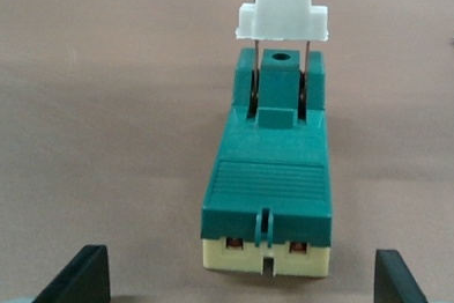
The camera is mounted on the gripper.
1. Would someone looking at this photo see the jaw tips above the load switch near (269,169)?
no
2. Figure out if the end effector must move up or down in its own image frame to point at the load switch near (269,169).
up
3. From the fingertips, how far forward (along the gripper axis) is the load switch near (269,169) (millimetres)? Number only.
6
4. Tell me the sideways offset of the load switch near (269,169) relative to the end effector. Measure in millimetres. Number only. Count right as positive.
10
